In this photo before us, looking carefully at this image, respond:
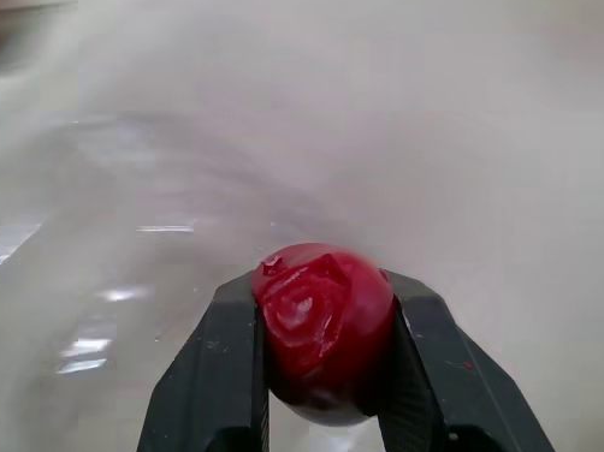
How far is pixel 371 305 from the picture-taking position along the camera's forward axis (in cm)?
7.2

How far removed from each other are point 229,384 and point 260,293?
1.9 cm

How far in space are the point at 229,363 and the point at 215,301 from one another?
0.052 ft

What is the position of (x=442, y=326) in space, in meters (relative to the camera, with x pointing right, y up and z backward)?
(0.020, -0.015, -0.070)

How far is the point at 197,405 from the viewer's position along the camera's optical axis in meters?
0.058

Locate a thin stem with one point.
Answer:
(36, 6)

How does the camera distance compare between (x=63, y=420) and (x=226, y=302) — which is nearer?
(x=226, y=302)

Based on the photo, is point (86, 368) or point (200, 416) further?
point (86, 368)

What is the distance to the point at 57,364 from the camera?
0.192 metres

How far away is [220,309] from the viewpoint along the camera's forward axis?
72 mm

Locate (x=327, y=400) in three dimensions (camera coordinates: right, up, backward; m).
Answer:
(0.004, -0.027, -0.072)

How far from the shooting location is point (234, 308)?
73mm

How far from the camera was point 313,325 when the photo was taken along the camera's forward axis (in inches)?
2.74

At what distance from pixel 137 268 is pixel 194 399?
16.1 cm

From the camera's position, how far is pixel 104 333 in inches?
7.77

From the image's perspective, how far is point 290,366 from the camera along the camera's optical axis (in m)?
0.069
